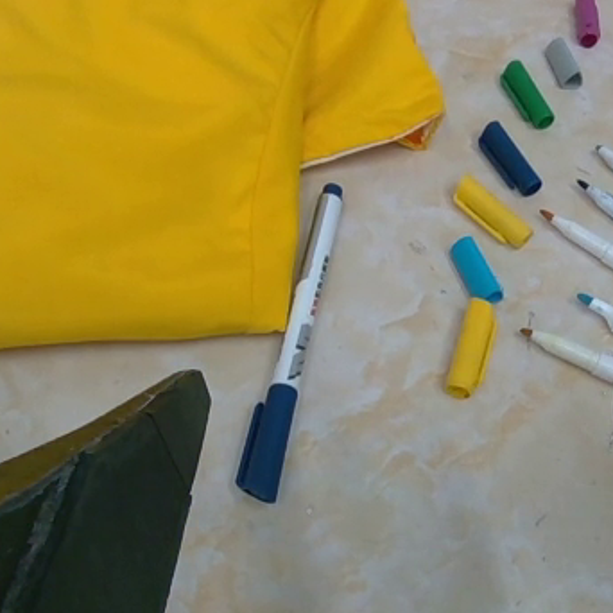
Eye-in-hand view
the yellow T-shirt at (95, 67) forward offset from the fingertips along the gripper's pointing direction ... 6 inches
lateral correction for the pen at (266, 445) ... 2 inches to the left
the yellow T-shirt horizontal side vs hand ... left
